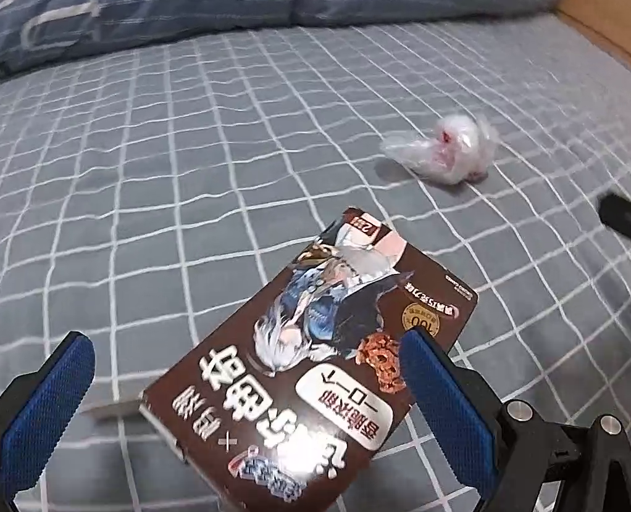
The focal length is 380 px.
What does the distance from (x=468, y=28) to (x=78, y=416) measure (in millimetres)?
930

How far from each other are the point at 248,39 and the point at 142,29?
0.180 m

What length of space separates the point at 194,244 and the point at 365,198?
13.3cm

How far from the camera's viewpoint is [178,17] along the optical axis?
49.6cm

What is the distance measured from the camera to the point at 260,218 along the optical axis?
0.272 m

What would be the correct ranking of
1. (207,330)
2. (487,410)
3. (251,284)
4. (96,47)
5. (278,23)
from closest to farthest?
1. (487,410)
2. (207,330)
3. (251,284)
4. (96,47)
5. (278,23)

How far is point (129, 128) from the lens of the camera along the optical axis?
35.5 centimetres

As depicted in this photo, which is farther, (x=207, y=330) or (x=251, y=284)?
(x=251, y=284)

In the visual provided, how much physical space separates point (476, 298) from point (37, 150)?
43.8 cm

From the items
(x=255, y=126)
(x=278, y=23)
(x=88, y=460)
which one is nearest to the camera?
(x=88, y=460)

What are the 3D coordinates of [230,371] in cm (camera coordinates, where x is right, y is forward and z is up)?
(-3.4, 14.9, -4.8)

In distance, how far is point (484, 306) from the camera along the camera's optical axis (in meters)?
0.234

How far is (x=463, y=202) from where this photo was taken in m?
0.296

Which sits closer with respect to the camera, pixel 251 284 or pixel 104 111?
pixel 251 284

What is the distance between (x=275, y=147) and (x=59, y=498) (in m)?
0.319

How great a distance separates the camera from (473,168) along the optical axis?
0.293m

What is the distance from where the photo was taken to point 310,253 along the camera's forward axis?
190 mm

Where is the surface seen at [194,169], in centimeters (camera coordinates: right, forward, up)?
(-10.3, 31.0, 7.5)

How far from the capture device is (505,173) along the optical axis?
329 mm

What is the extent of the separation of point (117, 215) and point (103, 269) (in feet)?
0.180

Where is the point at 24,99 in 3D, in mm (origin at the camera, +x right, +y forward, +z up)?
(-437, 418, 241)

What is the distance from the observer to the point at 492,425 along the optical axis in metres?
0.071

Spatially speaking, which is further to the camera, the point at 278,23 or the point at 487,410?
the point at 278,23
